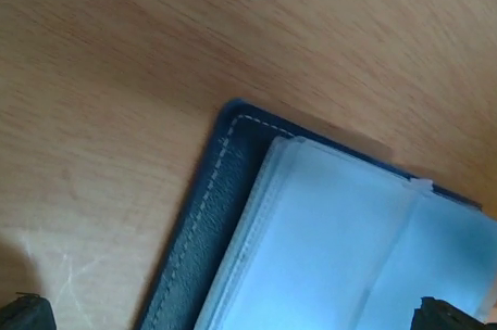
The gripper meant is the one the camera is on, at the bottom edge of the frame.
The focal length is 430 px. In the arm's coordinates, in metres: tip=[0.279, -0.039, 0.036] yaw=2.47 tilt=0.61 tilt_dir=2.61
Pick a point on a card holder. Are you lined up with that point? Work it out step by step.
Card holder: at (246, 130)
Going straight down, the gripper lands at: (178, 267)
Offset right in the picture ≈ 0.020 m
Offset up in the picture ≈ 0.035 m
Picture right, in the arm's axes = (cos(yaw), sin(yaw)) = (cos(2.47), sin(2.47)) = (-0.783, 0.622)
Picture up, in the arm's axes = (-sin(yaw), cos(yaw)) = (-0.622, -0.783)
Move = offset right * picture right + offset up * picture up = 0.020 * (-0.783, 0.622) + 0.035 * (-0.622, -0.783) = (-0.037, -0.015) m
Goal = tip + move = (0.279, -0.039) + (-0.037, -0.015) = (0.242, -0.054) m
Distance to move = sqrt((-0.037)^2 + (-0.015)^2) = 0.040 m
Lined up (within 0.02 m)? 0.040 >= 0.02, so no
